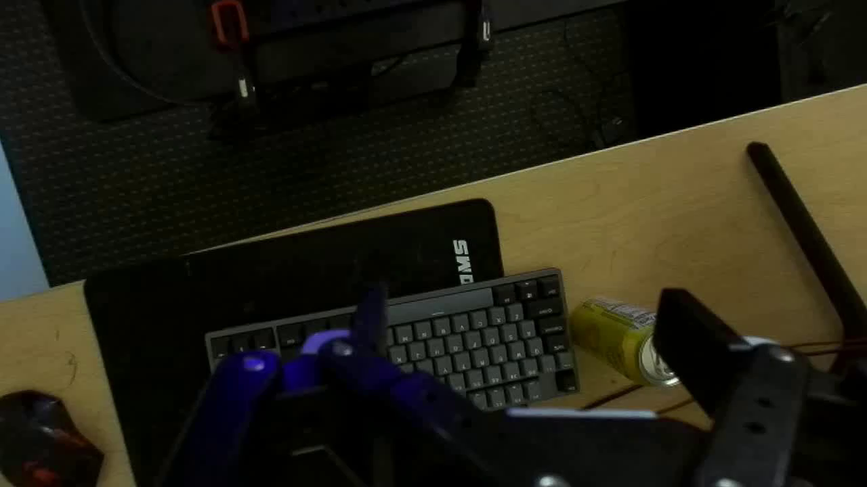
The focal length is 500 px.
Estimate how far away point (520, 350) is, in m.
0.511
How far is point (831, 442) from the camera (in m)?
0.113
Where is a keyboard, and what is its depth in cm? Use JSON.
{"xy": [477, 333], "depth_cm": 50.5}
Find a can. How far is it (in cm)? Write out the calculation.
Position in the image: (612, 325)
Endpoints: (612, 367), (650, 311)
Size in the image = √((650 - 612)² + (367 - 311)²) = 68 px
Actual size ≈ 6.4 cm
Depth = focal length · actual size / size in the image = 500 · 6.4 / 68 = 47.1 cm
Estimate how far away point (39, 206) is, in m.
1.206
